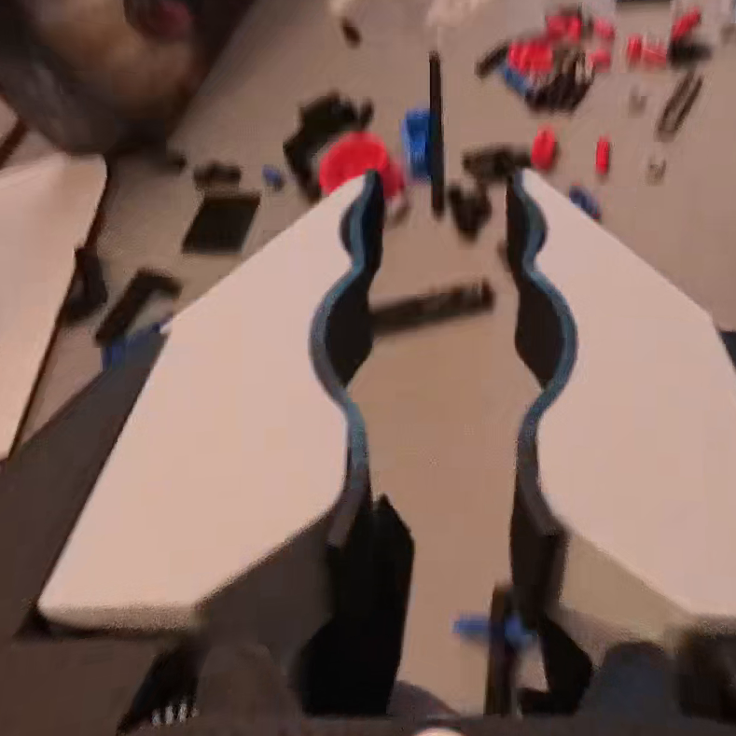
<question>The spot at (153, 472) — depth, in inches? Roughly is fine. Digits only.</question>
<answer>3</answer>
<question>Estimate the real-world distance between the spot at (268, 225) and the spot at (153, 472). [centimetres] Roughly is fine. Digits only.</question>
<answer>27</answer>
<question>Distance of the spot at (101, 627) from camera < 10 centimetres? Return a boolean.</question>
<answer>true</answer>
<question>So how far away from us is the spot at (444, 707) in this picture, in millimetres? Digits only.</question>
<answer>223</answer>
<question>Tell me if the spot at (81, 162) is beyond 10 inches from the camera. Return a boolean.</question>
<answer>true</answer>
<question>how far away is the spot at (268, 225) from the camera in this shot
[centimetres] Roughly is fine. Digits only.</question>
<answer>34</answer>
